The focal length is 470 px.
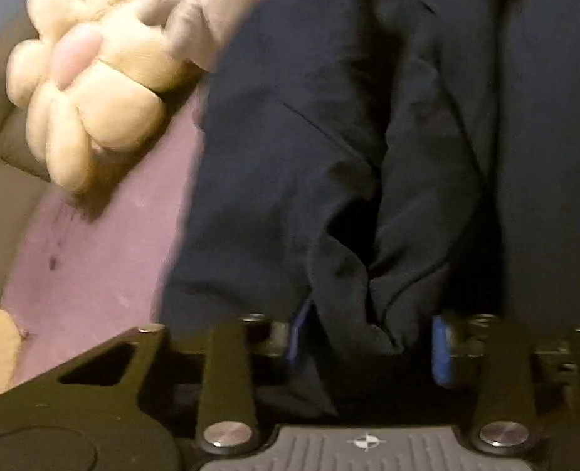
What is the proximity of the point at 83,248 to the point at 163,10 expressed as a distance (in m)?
0.501

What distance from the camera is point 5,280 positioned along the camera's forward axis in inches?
49.99

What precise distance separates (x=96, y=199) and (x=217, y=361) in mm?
1029

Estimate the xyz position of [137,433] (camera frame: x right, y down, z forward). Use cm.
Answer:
(-2.2, 2.8, 6.0)

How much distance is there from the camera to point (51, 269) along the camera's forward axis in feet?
3.438

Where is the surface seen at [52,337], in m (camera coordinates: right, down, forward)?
(-0.457, 0.199, 0.799)

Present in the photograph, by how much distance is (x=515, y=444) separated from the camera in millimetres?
53

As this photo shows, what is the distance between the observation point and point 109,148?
837mm

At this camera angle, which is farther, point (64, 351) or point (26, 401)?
point (64, 351)

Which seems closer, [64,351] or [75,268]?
[64,351]

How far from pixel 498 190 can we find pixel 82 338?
2.140 feet

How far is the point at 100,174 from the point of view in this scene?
0.913 meters

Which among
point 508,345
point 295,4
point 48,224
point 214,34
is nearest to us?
point 508,345

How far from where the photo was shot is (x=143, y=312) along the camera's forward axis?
1.761 ft

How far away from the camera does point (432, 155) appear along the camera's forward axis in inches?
6.36

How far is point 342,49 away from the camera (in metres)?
0.187

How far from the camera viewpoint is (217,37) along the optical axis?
2.138 ft

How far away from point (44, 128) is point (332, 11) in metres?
0.907

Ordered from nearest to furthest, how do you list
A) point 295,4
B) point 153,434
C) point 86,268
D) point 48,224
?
point 153,434 → point 295,4 → point 86,268 → point 48,224

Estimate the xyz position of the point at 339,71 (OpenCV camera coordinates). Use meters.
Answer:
(0.019, -0.066, 0.182)

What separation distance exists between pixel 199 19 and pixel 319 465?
67.8cm

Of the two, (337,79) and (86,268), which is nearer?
(337,79)

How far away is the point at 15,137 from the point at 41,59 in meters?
0.643
